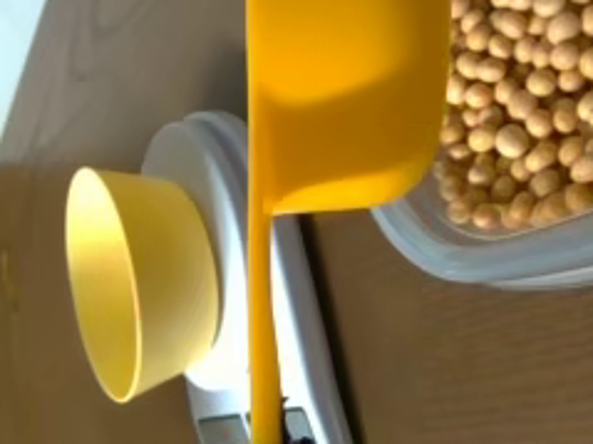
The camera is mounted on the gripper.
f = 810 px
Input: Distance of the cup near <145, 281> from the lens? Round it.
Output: Looks like 35 centimeters.
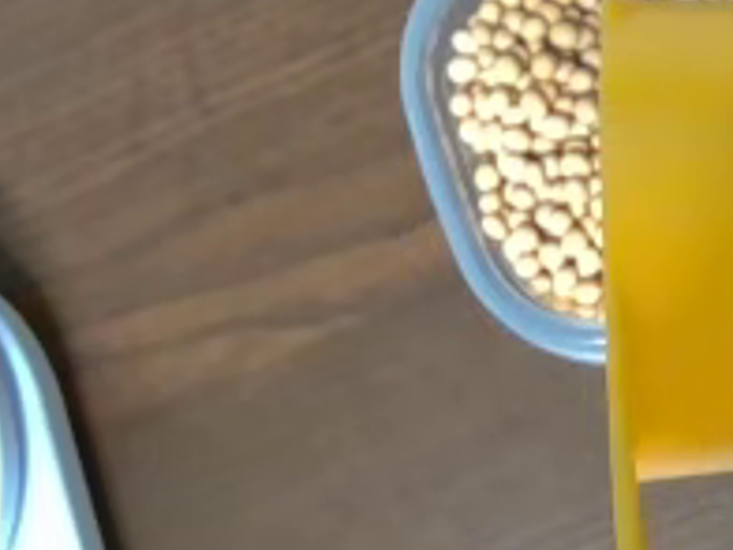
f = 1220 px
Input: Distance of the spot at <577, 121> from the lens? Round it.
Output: Looks like 30 centimeters.
